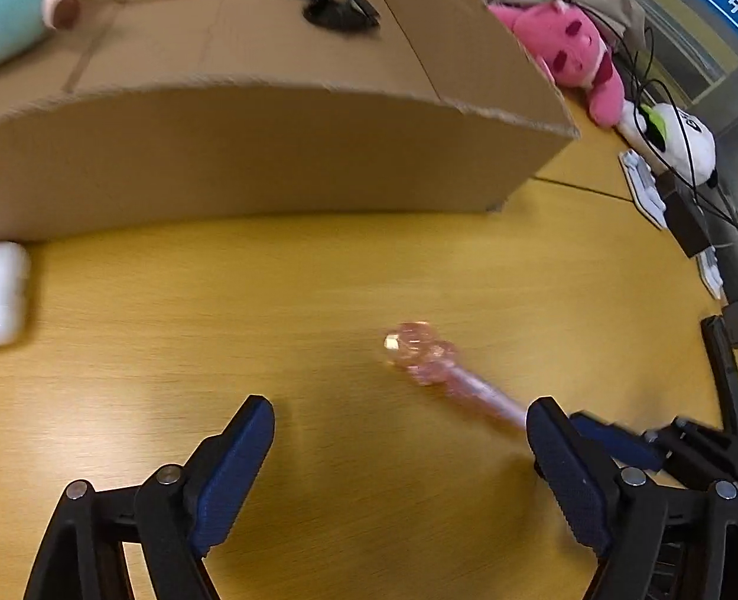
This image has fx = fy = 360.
(1) Give a pixel on the cardboard box, and its distance along the optical axis in centimeters.
Solution: (240, 152), 10.4 centimeters
